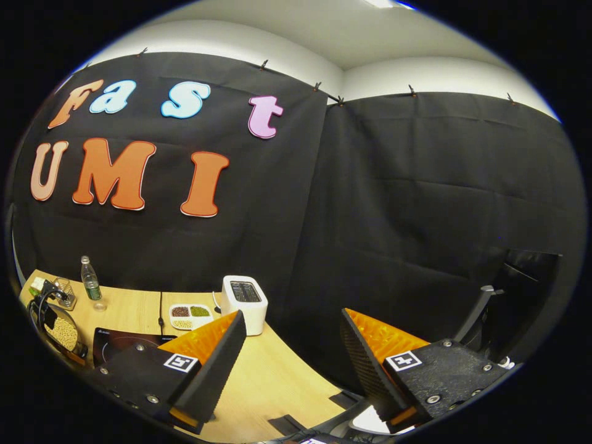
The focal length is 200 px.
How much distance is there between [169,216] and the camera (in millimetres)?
688

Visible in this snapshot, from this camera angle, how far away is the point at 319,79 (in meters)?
1.330

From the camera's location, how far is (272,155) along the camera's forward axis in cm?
90.5

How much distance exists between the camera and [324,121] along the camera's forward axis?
3.477 ft

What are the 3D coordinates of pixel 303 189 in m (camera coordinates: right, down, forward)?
(0.039, -0.201, 1.045)

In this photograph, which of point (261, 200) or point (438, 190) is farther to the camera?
point (261, 200)

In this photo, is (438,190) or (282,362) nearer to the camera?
(282,362)

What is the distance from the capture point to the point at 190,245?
0.761 meters

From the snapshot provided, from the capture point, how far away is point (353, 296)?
2.584ft

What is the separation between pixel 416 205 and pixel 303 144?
67.2 centimetres

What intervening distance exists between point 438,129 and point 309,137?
68.4cm

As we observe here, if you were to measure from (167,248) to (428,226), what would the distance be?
1042 mm

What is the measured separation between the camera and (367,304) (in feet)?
2.395

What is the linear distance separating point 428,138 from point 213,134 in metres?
0.909

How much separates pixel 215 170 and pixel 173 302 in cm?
64.8

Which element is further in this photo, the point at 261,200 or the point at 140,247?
the point at 261,200

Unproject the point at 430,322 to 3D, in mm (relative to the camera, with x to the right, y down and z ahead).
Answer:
(508, 420, 520)

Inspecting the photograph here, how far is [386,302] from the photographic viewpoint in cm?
67.1

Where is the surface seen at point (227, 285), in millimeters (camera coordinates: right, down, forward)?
(-225, 239, 592)

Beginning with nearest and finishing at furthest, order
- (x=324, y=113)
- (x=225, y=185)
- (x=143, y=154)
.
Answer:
1. (x=143, y=154)
2. (x=225, y=185)
3. (x=324, y=113)

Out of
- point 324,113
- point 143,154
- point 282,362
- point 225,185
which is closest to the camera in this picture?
point 282,362

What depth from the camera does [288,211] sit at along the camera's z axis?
101.9 centimetres

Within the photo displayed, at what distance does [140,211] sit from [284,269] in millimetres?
808
